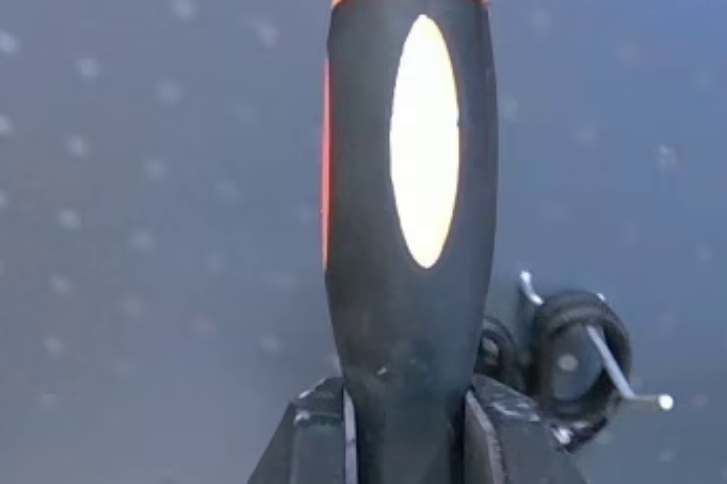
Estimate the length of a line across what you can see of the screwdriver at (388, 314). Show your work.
Actual span ≈ 2.1 cm
Edges: (329, 314), (480, 314)
Span in the image = 480 - 329 = 151 px
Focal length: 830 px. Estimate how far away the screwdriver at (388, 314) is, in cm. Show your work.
Distance = focal length * actual span / span in the image = 830 * 2.1 / 151 = 11.5 cm
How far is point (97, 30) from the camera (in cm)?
23.7
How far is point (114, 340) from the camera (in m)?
0.28
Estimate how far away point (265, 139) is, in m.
0.25
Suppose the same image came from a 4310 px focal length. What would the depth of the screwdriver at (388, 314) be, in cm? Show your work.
Distance = focal length * actual span / span in the image = 4310 * 2.1 / 151 = 59.9 cm
